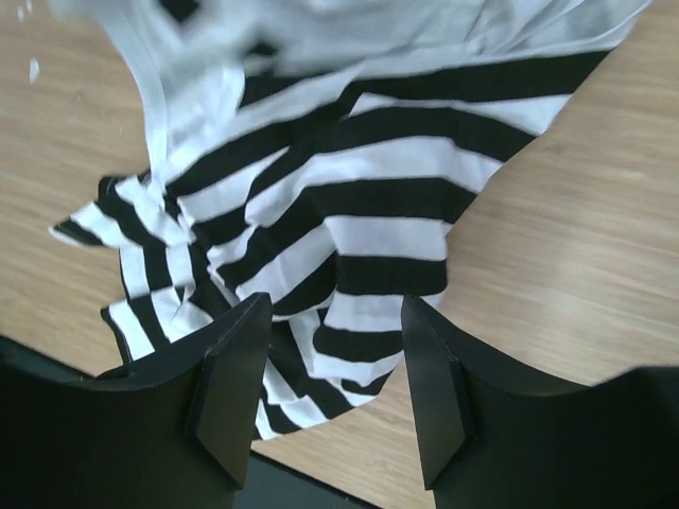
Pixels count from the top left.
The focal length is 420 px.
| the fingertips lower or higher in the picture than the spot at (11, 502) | Higher. |
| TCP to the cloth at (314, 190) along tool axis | 3.1 in. |
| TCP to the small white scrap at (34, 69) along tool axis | 8.7 in. |
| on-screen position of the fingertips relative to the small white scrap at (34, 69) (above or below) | Below. |
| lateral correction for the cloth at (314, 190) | Left. |
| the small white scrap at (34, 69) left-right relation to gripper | Left. |
